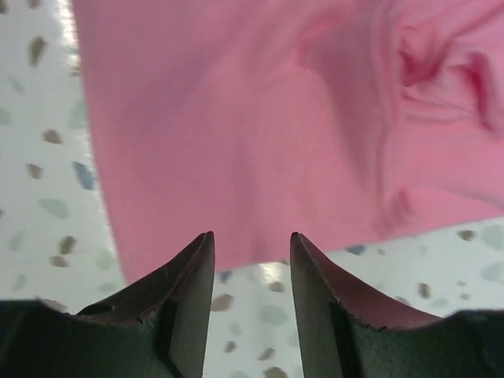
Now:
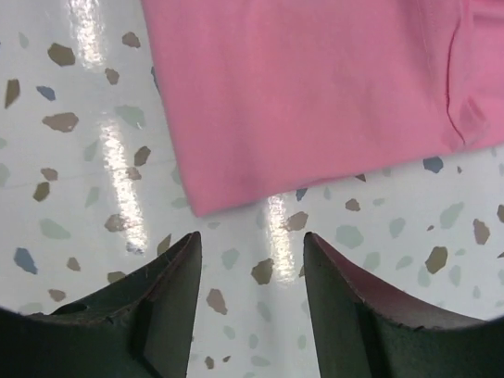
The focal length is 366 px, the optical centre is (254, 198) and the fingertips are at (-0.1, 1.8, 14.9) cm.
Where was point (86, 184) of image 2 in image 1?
[12, 272]
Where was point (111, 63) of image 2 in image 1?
[34, 159]
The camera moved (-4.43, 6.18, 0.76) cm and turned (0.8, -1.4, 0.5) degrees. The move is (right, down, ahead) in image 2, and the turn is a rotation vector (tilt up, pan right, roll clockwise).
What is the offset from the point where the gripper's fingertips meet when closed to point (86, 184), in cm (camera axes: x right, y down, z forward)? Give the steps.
Match in image 1: (12, 272)
Lens distortion: small
Without the rotation = (12, 272) rotated by (-0.8, 1.4, -0.5) degrees = (25, 278)
Parallax in y = 278 - 184 = 94 px
Pixels from centre = 278 - 198 = 80 px
Depth = (focal length · move down - pixels from centre · move ahead) / parallax = (366 · 6.18 - 80 · 0.76) / 94 = (2261.88 - 60.8) / 94 = 2201.08 / 94 = 23.4 cm
Right of the camera = (x - centre x) · depth / focal length = (86 - 254) · 23.4 / 366 = -10.7 cm
Down from the camera = (y - centre y) · depth / focal length = (184 - 198) · 23.4 / 366 = -0.9 cm
From the fingertips = (right, down, depth) - fingertips = (-10.7, -0.9, 23.4) - (-0.1, 1.8, 14.9) = (-10.6, -2.7, 8.5) cm
Would closing now pinch that exact spot? no
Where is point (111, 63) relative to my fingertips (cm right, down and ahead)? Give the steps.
Match in image 1: (34, 159)
Lens distortion: small
Without the rotation = (34, 159) rotated by (-0.8, 1.4, -0.5) degrees = (46, 167)
Parallax in y = 167 - 63 = 104 px
Pixels from centre = 167 - 198 = -31 px
Depth = (focal length · move down - pixels from centre · move ahead) / parallax = (366 · 6.18 - (-31) · 0.76) / 104 = (2261.88 - (-23.56)) / 104 = 2285.44 / 104 = 22.0 cm
Right of the camera ≈ -8.7 cm
Down from the camera ≈ -8.2 cm
From the fingertips = (right, down, depth) - fingertips = (-8.7, -8.2, 22.0) - (-0.1, 1.8, 14.9) = (-8.6, -10.0, 7.1) cm
Would closing now pinch that exact spot? no
